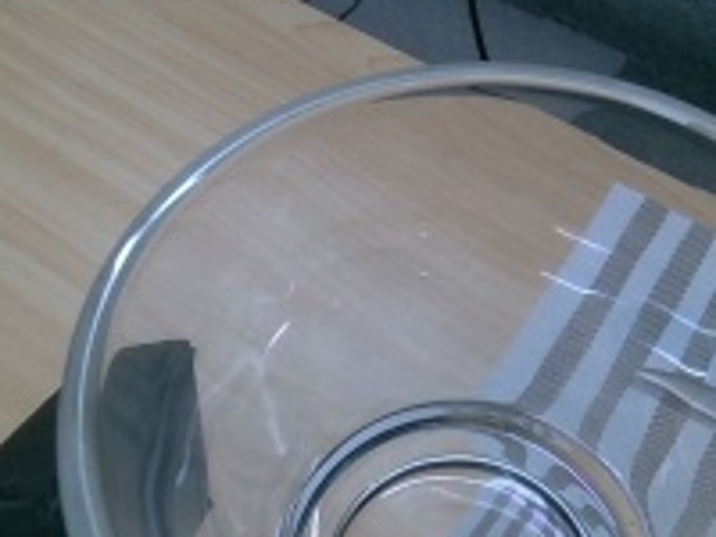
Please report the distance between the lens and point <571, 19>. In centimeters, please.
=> 140.9
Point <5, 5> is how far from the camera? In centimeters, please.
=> 40.5
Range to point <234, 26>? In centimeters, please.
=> 40.1
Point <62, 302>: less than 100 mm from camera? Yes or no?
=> no
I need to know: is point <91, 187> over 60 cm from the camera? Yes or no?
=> no
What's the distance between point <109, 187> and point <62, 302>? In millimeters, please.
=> 58
